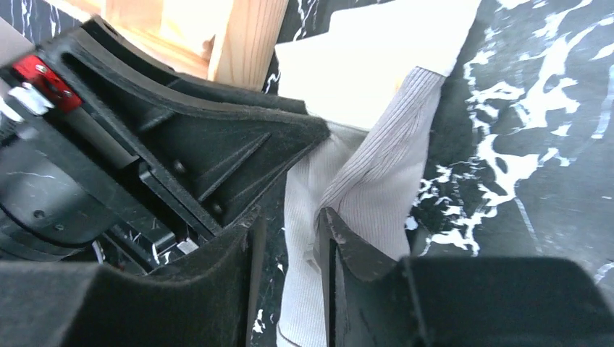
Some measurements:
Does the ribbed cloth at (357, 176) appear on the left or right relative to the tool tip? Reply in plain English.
The ribbed cloth at (357, 176) lies to the gripper's right.
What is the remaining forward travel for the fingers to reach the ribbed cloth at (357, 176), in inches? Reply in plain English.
Moving straight along its axis, the tool tip reaches the level of the ribbed cloth at (357, 176) after 0.9 inches.
